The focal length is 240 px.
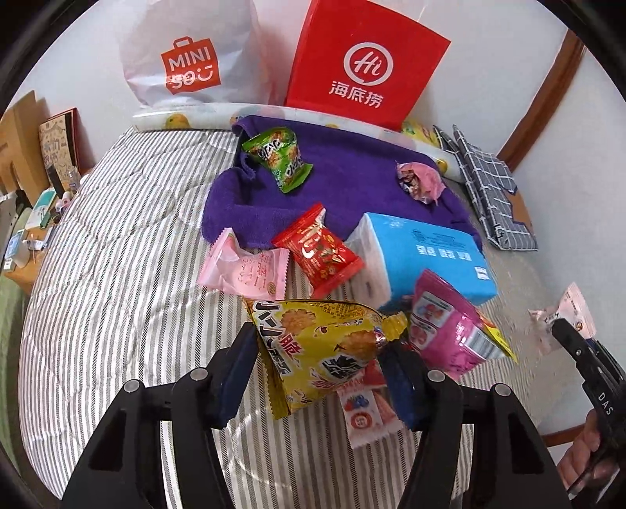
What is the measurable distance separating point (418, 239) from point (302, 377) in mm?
165

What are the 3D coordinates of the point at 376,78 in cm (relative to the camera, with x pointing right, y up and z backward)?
(10.2, 32.4, -31.1)

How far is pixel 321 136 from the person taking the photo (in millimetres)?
341

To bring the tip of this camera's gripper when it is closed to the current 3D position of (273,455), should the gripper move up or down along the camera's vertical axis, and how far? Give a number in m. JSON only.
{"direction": "down", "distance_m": 0.102}

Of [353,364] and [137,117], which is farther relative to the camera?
[137,117]

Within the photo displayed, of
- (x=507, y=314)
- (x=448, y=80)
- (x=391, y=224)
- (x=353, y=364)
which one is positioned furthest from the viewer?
(x=448, y=80)

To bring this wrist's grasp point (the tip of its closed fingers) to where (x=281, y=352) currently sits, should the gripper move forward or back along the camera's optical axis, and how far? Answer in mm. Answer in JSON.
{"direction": "back", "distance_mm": 39}

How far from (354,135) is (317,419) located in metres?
0.389

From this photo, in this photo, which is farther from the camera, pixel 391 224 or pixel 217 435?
pixel 391 224

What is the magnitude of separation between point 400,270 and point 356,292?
0.167 feet

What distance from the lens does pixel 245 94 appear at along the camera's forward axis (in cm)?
30.2

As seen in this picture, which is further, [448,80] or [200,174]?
[448,80]

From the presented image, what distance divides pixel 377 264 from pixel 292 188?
14.3cm

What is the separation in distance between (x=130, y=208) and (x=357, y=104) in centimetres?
39.3

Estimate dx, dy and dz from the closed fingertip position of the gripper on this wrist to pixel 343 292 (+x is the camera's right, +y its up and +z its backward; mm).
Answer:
(24, 11, -91)

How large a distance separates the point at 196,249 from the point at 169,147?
20.3 cm

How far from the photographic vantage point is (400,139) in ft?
1.241

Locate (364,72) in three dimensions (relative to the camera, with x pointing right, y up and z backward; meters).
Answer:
(0.078, 0.328, -0.303)

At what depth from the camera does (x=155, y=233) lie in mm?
200

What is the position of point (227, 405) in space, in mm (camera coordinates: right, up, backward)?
(-30, -46, -66)

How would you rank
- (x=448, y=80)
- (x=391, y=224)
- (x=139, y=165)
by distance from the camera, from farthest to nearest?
(x=448, y=80)
(x=139, y=165)
(x=391, y=224)

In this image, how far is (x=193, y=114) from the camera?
0.908 feet

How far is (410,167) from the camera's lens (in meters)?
0.319

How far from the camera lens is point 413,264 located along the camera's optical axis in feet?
0.614

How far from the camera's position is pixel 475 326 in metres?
0.143

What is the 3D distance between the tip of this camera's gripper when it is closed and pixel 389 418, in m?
0.083

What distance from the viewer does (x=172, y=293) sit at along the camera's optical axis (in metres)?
0.177
